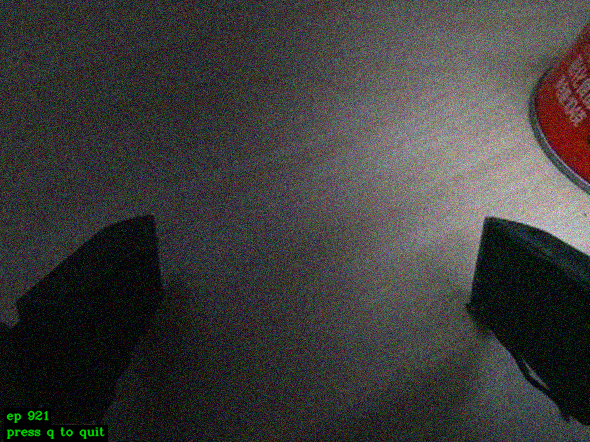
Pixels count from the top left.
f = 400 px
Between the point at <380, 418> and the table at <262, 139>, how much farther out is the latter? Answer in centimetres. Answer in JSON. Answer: {"value_cm": 3.7}
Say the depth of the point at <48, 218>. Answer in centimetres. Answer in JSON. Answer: {"value_cm": 11.2}
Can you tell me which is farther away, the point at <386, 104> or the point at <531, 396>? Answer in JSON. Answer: {"value": "point at <386, 104>"}
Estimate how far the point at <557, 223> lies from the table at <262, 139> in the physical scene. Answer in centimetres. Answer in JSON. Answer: {"value_cm": 9.0}
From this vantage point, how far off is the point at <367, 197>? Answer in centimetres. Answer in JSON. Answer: {"value_cm": 11.8}
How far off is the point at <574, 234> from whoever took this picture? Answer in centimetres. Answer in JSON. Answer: {"value_cm": 11.4}
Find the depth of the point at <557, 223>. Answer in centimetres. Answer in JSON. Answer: {"value_cm": 11.6}
